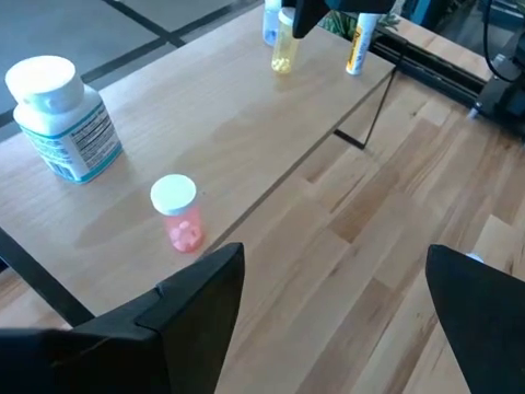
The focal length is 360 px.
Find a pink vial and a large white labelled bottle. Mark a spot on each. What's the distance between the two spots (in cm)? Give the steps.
Pink vial: pixel (173, 190), depth ≈ 21.2 cm
Large white labelled bottle: pixel (61, 116), depth ≈ 23.2 cm
Difference in the image plane ≈ 9.6 cm
Depth difference = 23.2 - 21.2 = 2.0 cm
Distance = sqrt(difference in the image plane^2 + depth difference^2) = sqrt(9.6^2 + 2.0^2) = 9.8 cm
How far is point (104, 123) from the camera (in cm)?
26.7
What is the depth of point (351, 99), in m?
0.378
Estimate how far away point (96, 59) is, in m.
1.838
